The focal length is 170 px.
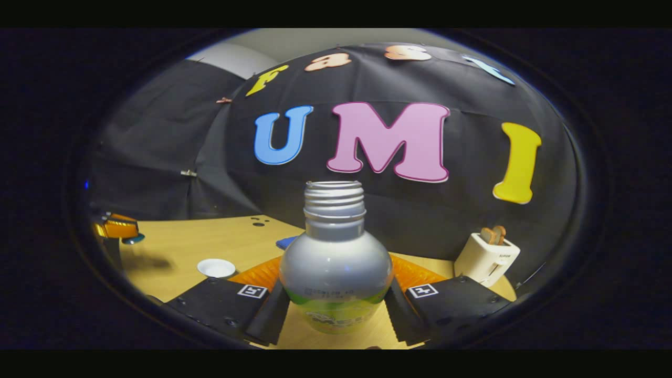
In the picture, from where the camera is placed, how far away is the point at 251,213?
0.819 metres

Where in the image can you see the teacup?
(216, 268)

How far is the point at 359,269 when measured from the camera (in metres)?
0.083

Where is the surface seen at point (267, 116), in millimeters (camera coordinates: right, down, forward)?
(-299, -467, 666)

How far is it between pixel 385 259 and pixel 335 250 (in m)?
0.032

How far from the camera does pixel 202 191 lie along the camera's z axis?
2.479 ft

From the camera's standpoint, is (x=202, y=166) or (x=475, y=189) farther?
(x=202, y=166)

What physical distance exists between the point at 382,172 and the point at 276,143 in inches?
18.94

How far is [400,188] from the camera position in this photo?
507 millimetres

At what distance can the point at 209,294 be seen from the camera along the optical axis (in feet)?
0.201

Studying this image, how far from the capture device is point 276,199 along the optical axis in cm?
74.9

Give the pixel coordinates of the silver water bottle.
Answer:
(335, 252)

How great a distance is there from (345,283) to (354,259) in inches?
0.60

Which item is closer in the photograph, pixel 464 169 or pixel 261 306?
pixel 261 306

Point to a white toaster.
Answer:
(485, 257)

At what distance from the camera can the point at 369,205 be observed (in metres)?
0.567

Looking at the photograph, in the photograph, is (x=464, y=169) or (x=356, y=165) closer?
(x=464, y=169)

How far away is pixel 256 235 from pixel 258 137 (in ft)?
1.647

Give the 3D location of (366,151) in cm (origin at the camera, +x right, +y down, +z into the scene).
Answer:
(11.2, -19.8, 53.1)

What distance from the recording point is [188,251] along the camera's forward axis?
1.098 feet
